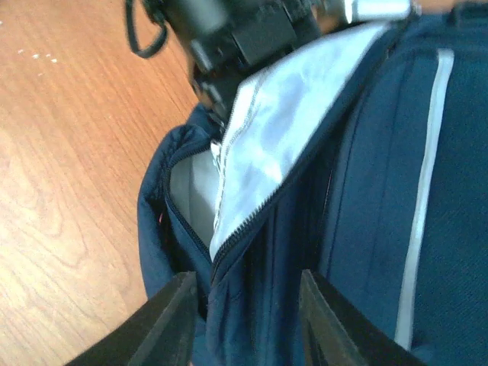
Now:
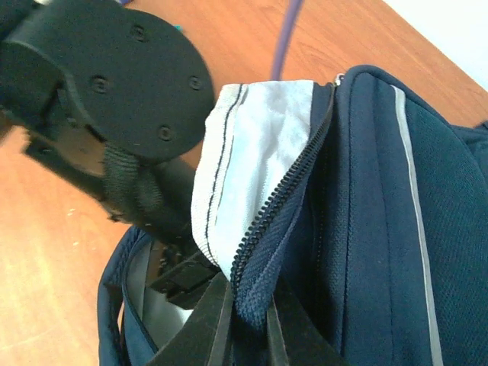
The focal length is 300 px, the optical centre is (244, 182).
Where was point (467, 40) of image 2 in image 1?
out of view
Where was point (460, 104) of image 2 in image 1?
out of view
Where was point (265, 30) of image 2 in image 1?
out of view
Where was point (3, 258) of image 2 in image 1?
out of view
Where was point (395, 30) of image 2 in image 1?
out of view
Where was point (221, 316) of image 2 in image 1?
on the gripper
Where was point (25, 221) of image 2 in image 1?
out of view
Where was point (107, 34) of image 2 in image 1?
out of view
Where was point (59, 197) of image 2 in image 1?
out of view
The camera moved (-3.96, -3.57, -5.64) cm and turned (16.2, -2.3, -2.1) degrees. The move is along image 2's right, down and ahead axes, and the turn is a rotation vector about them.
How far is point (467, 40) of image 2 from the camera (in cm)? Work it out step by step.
In image 1: out of view, so can't triangulate
Depth ~ 44.1 cm
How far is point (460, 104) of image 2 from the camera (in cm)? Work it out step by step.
In image 1: out of view, so can't triangulate
Depth ~ 43.5 cm
